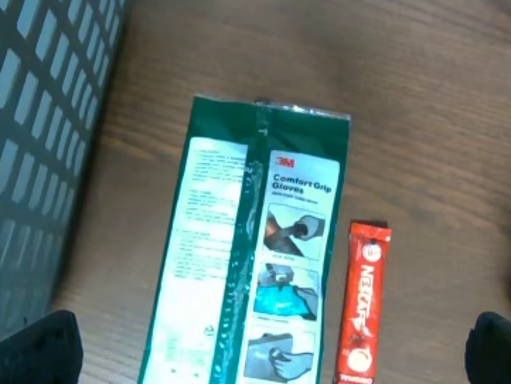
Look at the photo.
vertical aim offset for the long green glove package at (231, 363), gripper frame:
down 20.5cm
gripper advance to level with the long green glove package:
17.4cm
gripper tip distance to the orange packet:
28.5cm
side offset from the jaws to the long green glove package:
left 2.9cm
